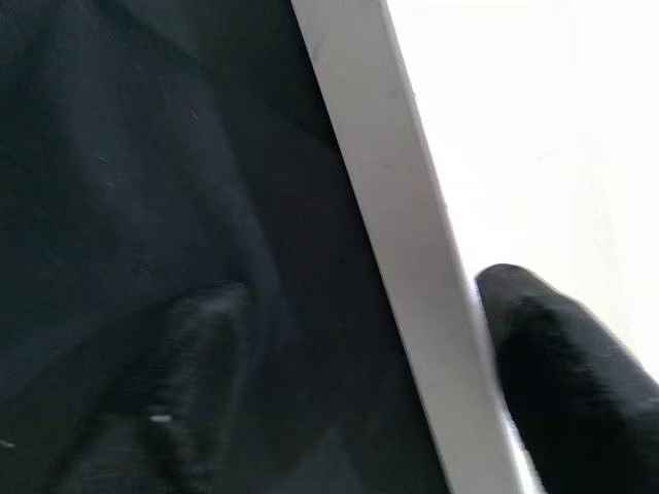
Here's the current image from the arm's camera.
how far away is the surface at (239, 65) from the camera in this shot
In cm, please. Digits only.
10.7

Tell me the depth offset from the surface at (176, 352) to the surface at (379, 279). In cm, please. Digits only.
5.2

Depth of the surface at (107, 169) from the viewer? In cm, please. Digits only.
9.1

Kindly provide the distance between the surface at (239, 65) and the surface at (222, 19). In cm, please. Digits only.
1.2

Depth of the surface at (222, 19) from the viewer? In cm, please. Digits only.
10.6

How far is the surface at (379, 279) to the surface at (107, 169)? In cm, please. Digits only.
7.3

